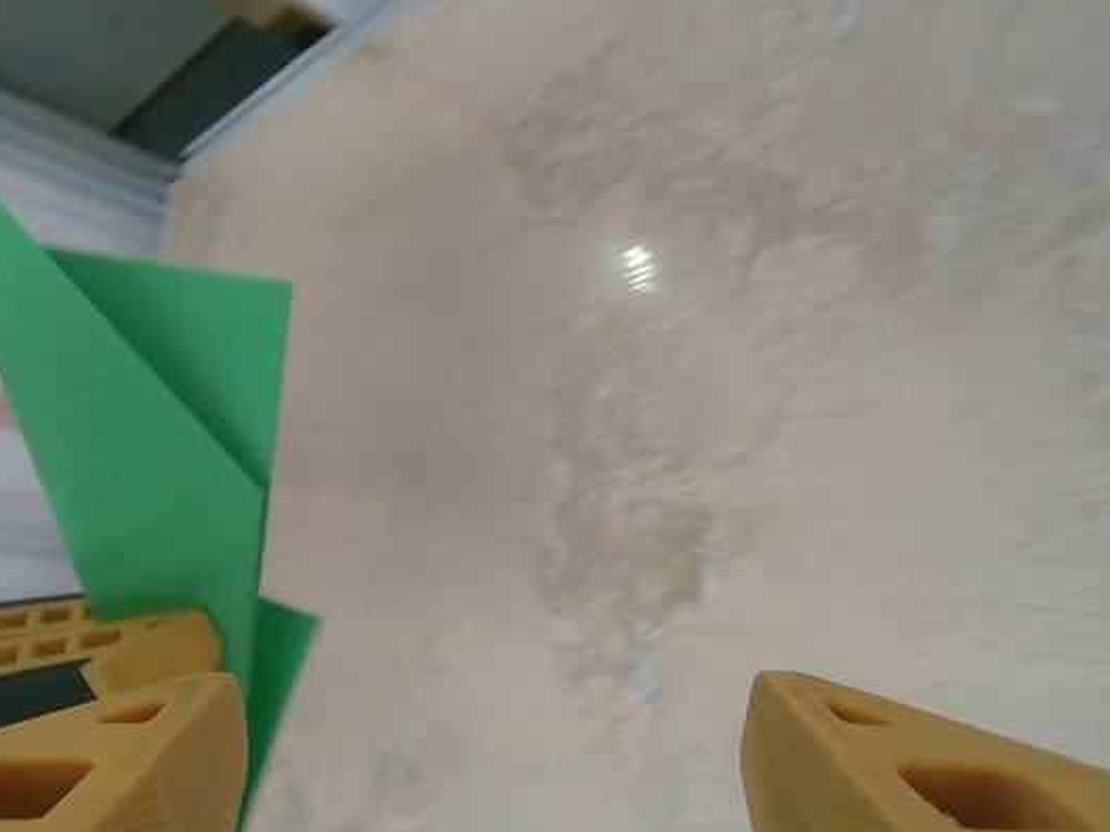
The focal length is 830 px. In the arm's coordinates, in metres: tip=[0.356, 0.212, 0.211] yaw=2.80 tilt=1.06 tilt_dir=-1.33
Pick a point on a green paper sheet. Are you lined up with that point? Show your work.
Green paper sheet: pixel (141, 370)
Spot straight below the gripper: (1005, 713)
Gap right in the image ≈ -0.123 m
Gap up in the image ≈ 0.078 m
Image right, in the arm's axes = (cos(yaw), sin(yaw)) = (cos(2.80), sin(2.80)) = (-0.942, 0.335)
Image up, in the arm's axes = (-sin(yaw), cos(yaw)) = (-0.335, -0.942)
Move = gap right · image right + gap up · image up = -0.123 · (-0.942, 0.335) + 0.078 · (-0.335, -0.942) = (0.090, -0.115) m
Goal = tip + move = (0.356, 0.212) + (0.090, -0.115) = (0.446, 0.097) m
Length of the move = √(0.090² + (-0.115)²) = 0.146 m
Lined up (within 0.02 m)? 0.146 ≥ 0.02, so no
